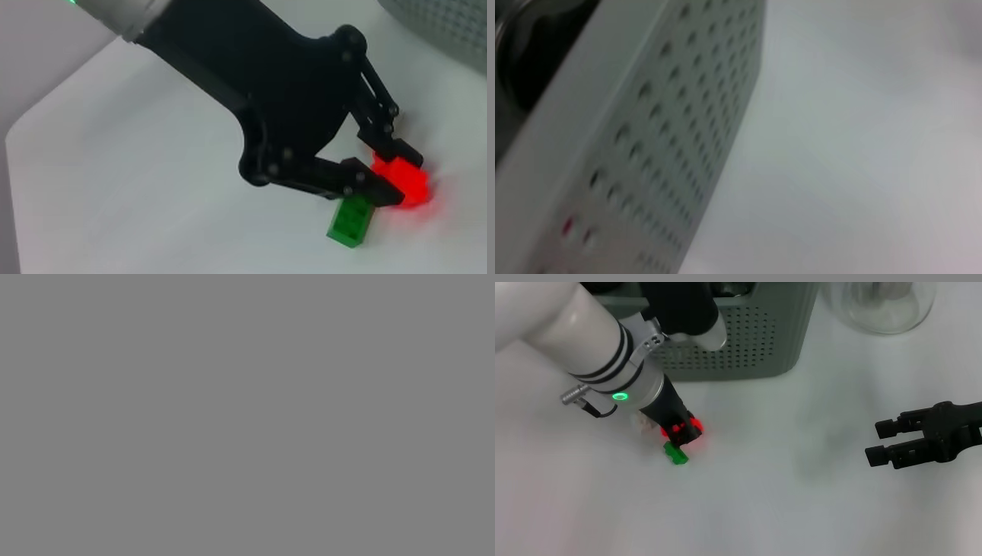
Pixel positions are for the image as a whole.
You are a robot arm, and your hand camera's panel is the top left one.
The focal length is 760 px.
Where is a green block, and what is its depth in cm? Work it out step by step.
Pixel: (350, 221)
Edges: (335, 214), (368, 227)
Apparent span = sqrt((368 - 335)^2 + (227 - 214)^2) = 35 px
True span: about 1.8 cm
Distance = focal length * true span / apparent span = 760 * 1.8 / 35 = 39.1 cm
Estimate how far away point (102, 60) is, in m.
0.78
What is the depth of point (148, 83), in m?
0.68
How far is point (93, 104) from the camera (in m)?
0.71
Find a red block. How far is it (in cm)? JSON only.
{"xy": [400, 181], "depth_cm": 39.0}
